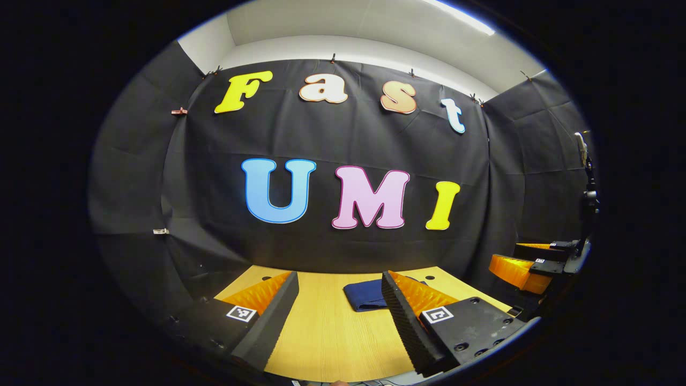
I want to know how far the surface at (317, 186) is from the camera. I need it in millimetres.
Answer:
About 749 millimeters.
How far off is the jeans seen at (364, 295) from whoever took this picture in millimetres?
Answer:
Depth: 609 millimeters.
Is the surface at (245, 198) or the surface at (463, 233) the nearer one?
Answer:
The surface at (245, 198) is the nearer one.
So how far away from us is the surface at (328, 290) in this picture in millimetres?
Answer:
658 millimeters or so.
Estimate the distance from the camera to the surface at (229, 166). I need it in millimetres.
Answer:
Around 691 millimeters.
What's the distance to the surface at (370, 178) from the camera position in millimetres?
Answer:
Estimated at 772 millimeters.
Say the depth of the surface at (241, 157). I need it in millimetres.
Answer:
699 millimeters or so.
